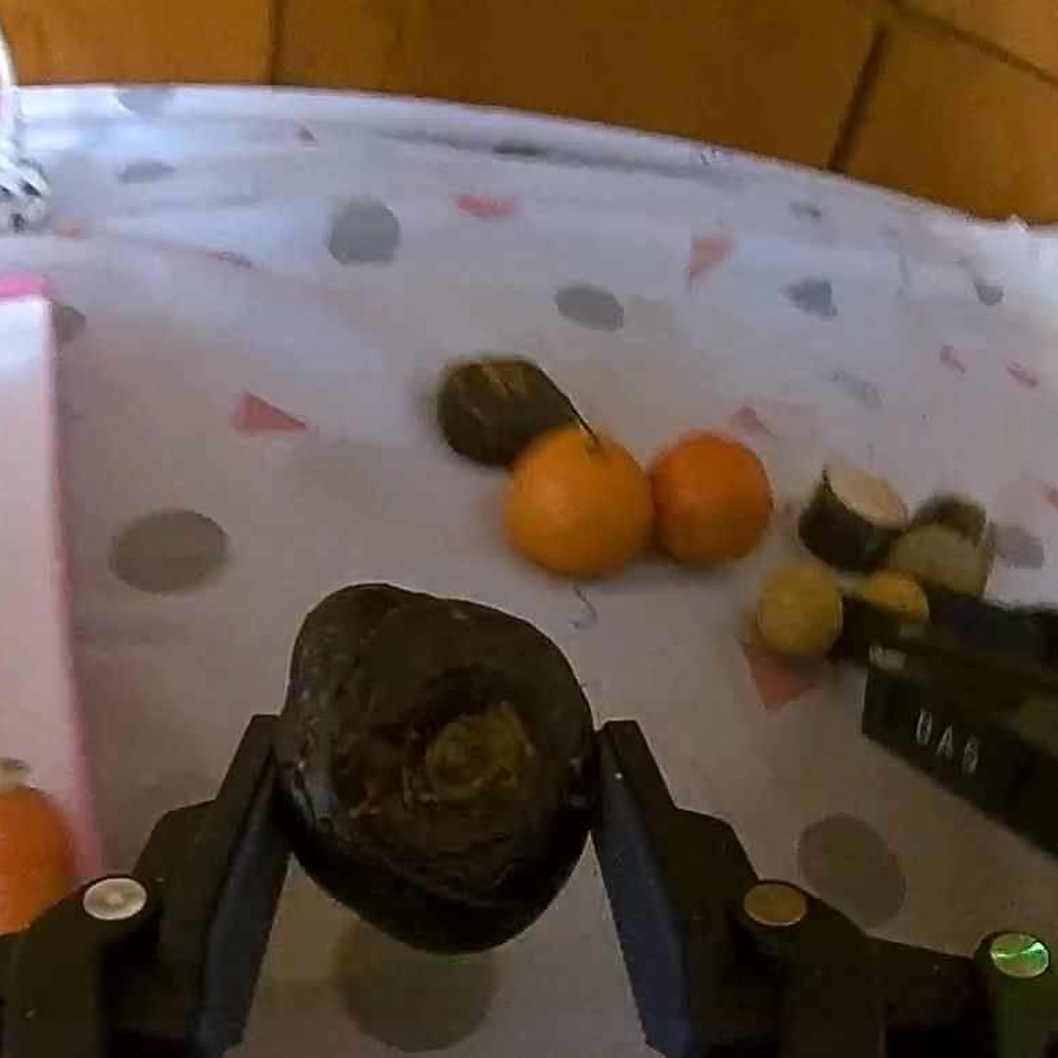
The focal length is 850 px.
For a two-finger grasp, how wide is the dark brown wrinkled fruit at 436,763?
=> 4.2 cm
